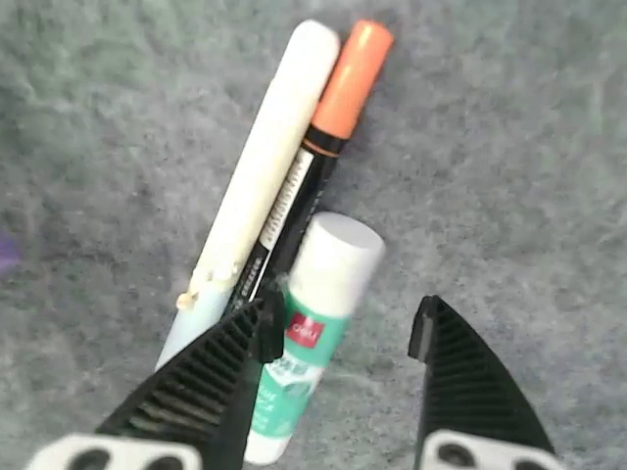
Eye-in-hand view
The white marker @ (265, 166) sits 4.3 in from the camera.
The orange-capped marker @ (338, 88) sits 4.0 in from the camera.
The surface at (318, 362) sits 4.8 in from the camera.
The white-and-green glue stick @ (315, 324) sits 4.6 in from the camera.
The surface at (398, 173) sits 4.6 in from the camera.
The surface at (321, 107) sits 4.1 in from the camera.
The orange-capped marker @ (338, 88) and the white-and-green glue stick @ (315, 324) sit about 2.4 in from each other.
